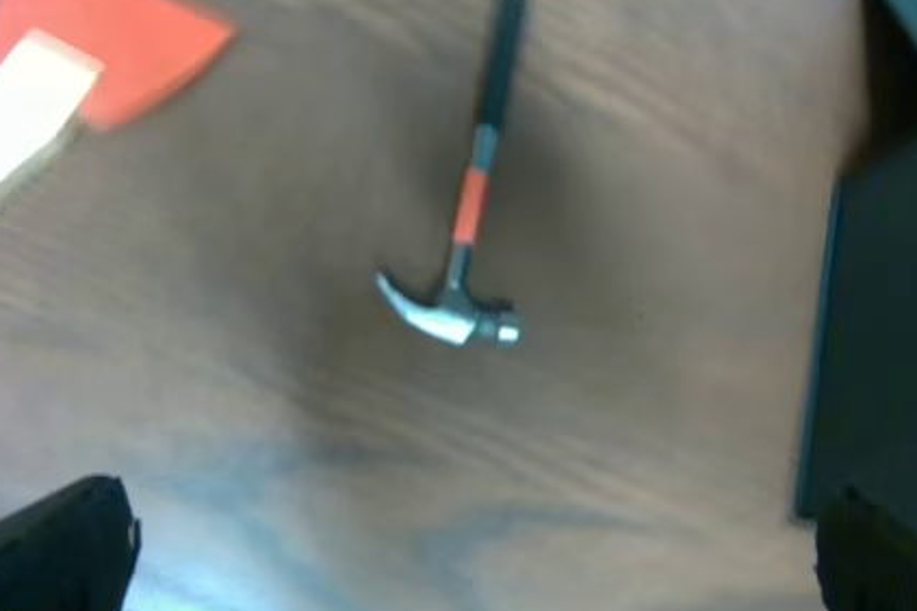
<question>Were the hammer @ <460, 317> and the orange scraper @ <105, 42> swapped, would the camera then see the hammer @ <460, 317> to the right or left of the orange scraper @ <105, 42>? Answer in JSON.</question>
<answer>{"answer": "left"}</answer>
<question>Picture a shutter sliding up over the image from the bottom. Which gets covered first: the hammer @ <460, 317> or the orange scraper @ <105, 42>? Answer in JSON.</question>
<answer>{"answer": "the hammer"}</answer>
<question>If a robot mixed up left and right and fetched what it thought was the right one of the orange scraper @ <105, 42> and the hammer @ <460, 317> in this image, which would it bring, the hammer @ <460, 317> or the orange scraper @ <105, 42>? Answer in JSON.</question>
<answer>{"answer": "the orange scraper"}</answer>
